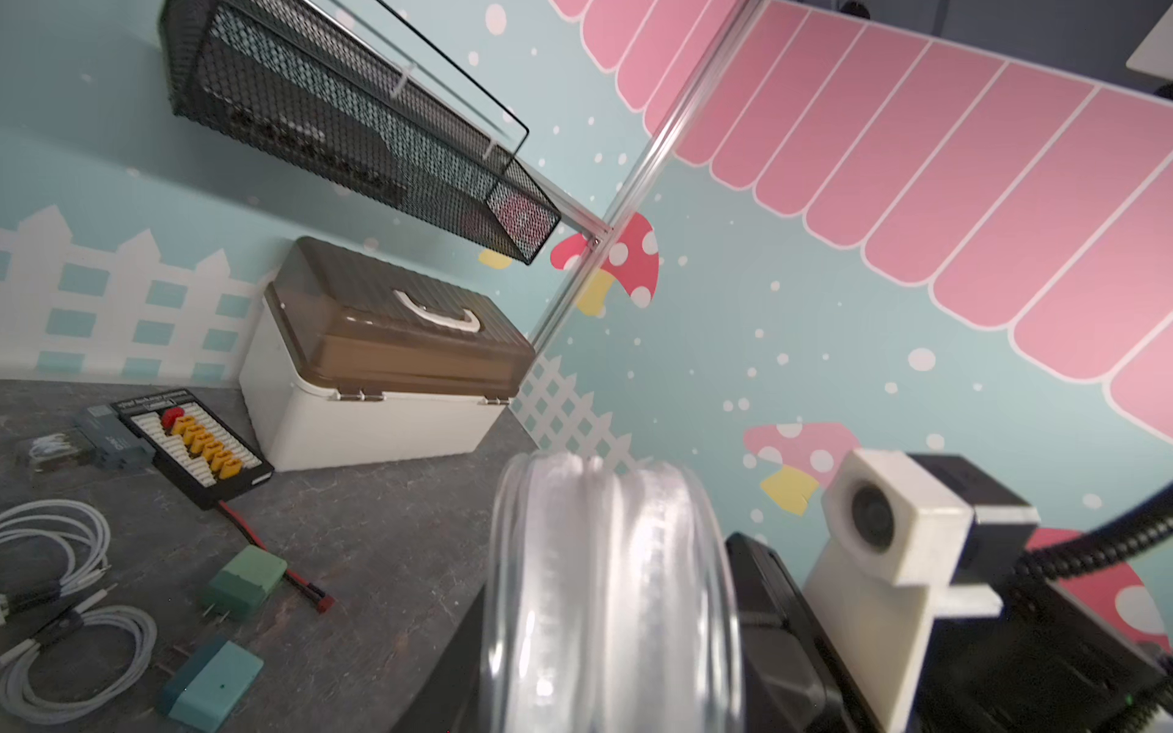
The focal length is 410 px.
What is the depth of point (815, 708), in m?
0.06
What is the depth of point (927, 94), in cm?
63.1
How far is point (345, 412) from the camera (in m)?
0.47
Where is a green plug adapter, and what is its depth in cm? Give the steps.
Pixel: (214, 678)
Opposite edges: (183, 665), (236, 704)
Size in the image = √((236 - 183)² + (704 - 665)²) = 66 px
Actual size ≈ 4.6 cm
Distance from the camera = focal length × actual size / size in the image = 410 × 4.6 / 66 = 28.6 cm
